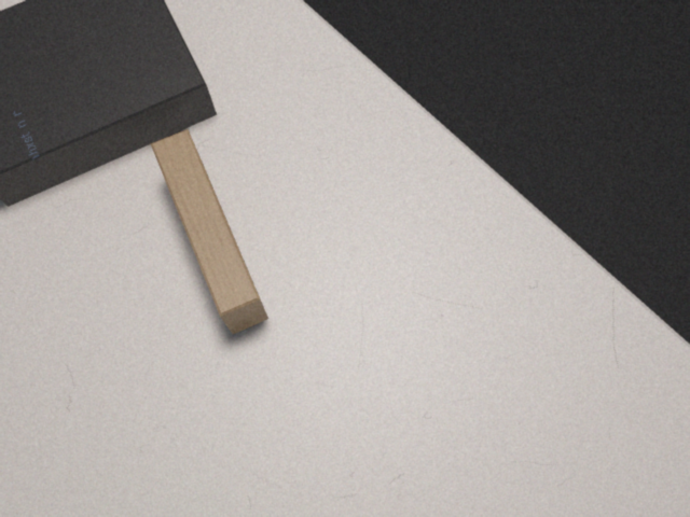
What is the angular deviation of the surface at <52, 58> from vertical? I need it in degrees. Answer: Roughly 90 degrees
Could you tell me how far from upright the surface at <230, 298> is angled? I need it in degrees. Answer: Roughly 90 degrees
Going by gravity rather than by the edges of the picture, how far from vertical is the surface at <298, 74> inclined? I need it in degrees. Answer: Roughly 90 degrees
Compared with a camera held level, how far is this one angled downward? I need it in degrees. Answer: Roughly 73 degrees
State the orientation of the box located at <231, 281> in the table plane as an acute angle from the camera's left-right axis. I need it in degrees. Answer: Roughly 66 degrees
